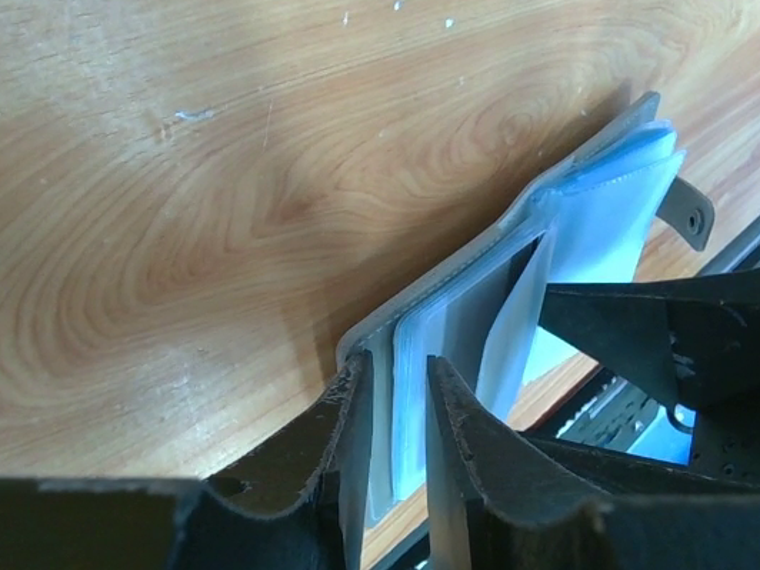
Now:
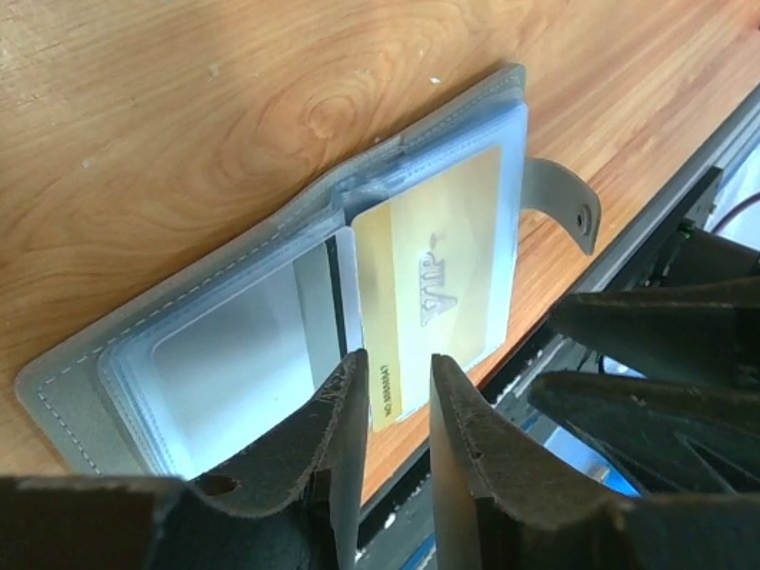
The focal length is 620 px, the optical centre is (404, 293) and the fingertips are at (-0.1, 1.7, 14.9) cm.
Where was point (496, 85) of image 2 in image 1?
[627, 121]
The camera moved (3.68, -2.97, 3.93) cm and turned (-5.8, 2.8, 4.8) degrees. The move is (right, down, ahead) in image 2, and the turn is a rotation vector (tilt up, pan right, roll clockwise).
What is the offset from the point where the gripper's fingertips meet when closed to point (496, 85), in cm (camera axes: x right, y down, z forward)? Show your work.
In image 1: (627, 121)
Lens distortion: small
Corrected for the turn = (627, 121) rotated by (5.8, -2.8, -4.8) degrees = (583, 37)
Parallax in x = 583 - 496 = 87 px
Pixels from centre = 583 - 404 = 179 px
Depth = (focal length · move right - pixels from centre · move ahead) / parallax = (620 · 3.68 - 179 · 3.93) / 87 = (2281.6 - 703.47) / 87 = 1578.13 / 87 = 18.1 cm
Right of the camera = (x - centre x) · depth / focal length = (496 - 404) · 18.1 / 620 = 2.7 cm
Down from the camera = (y - centre y) · depth / focal length = (85 - 293) · 18.1 / 620 = -6.1 cm
From the fingertips = (right, down, depth) - fingertips = (2.7, -6.1, 18.1) - (-0.1, 1.7, 14.9) = (2.8, -7.8, 3.2) cm
Between the fingers? no
